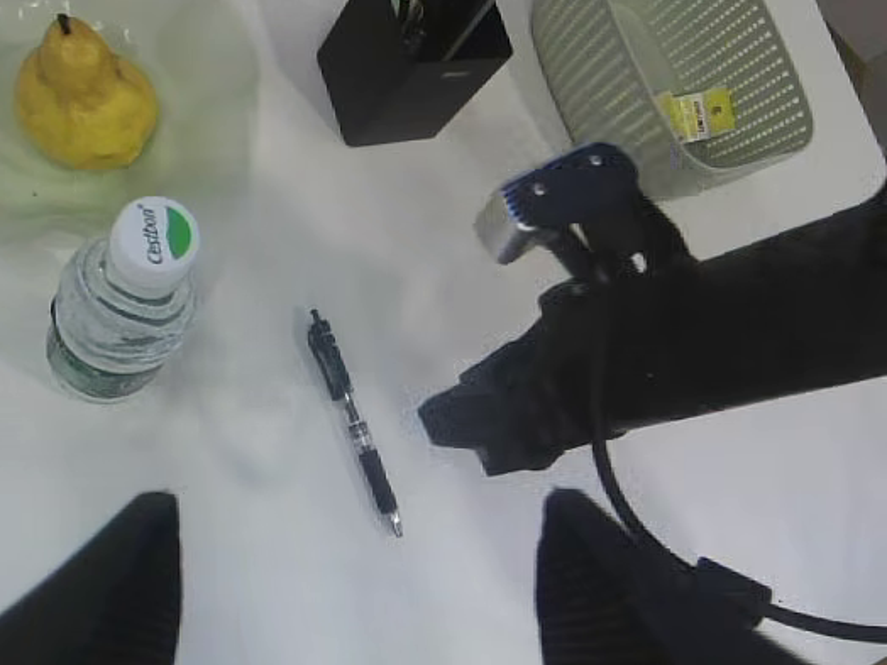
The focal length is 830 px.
What's the depth of the bottle at (126, 298) in this frame? Roughly is fine. 329 mm.
teleop check: sideways distance from claw to the black pen holder at (391, 95)? Roughly is fine. 22 mm right.
how much further forward from the jaw tips to the yellow pear at (83, 100)
Roughly is fine. 349 mm.
Please report the up or down distance, in the wrist camera image, between the gripper's pointing line and the yellow pear at (83, 100). Roughly is fine. 28 mm up.
How far to the left or right of where the gripper is pointing is the bottle at (126, 298)? Roughly is fine. 91 mm left.
